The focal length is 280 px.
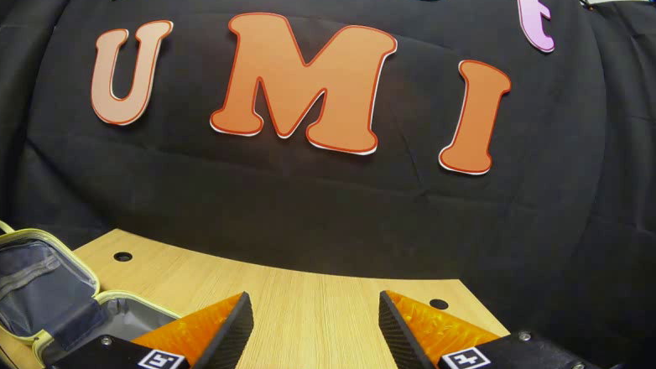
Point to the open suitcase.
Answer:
[29,287]

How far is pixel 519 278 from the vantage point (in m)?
0.698

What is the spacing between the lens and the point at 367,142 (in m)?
0.558

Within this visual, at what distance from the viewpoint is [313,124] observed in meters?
0.543

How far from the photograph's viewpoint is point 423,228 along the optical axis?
0.637 m

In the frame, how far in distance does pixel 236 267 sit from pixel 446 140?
62.1 cm

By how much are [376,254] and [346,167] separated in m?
0.272

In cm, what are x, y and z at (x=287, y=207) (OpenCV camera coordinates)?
(-9.3, 6.0, 61.0)

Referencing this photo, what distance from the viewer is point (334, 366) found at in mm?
364

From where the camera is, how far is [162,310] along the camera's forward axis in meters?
0.330

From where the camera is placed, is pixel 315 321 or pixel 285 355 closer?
pixel 285 355

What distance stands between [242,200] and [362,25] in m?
0.530

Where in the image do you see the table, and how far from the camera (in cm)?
(193, 269), 57.6 cm

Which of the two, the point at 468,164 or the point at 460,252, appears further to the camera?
the point at 460,252

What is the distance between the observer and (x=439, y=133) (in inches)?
22.09

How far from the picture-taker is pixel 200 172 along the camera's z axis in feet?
1.899

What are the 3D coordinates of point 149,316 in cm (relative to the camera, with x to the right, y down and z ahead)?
(-29.6, 25.8, 32.9)

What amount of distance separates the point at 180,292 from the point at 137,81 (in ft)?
1.888

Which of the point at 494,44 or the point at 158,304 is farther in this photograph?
the point at 494,44
